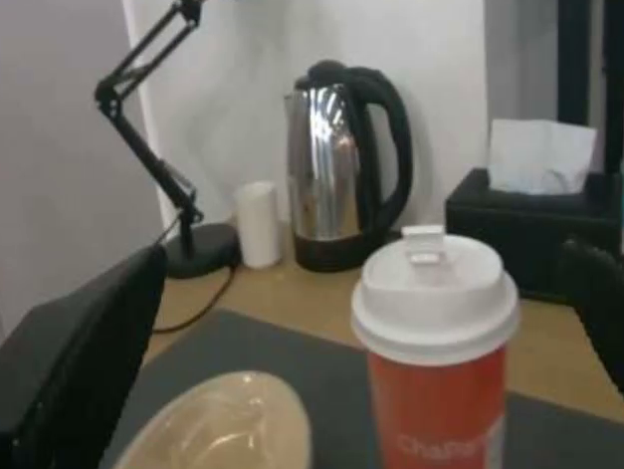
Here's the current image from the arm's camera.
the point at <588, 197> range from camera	578 mm
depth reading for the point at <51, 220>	1119 mm
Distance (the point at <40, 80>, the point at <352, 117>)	754 mm
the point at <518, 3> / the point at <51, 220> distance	1026 mm
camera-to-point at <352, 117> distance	707 mm
